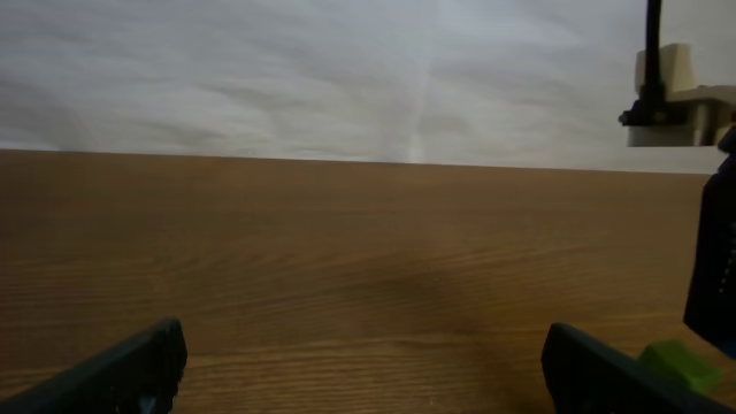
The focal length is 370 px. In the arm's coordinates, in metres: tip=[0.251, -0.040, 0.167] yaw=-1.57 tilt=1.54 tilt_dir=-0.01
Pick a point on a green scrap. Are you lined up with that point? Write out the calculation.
Green scrap: at (679, 362)
Spot straight below the gripper: below the image
Gap right in the image ≈ 0.200 m
Gap up in the image ≈ 0.087 m
Image right, in the arm's axes = (cos(yaw), sin(yaw)) = (cos(-1.57), sin(-1.57)) = (0.001, -1.000)
Image up, in the arm's axes = (-sin(yaw), cos(yaw)) = (1.000, 0.001)
Move = gap right × image right + gap up × image up = 0.200 × (0.001, -1.000) + 0.087 × (1.000, 0.001) = (0.087, -0.200) m
Goal = tip + move = (0.251, -0.040) + (0.087, -0.200) = (0.338, -0.240) m
Distance to move = √(0.087² + (-0.200)²) = 0.218 m
Lined up (within 0.02 m)? 0.218 ≥ 0.02, so no
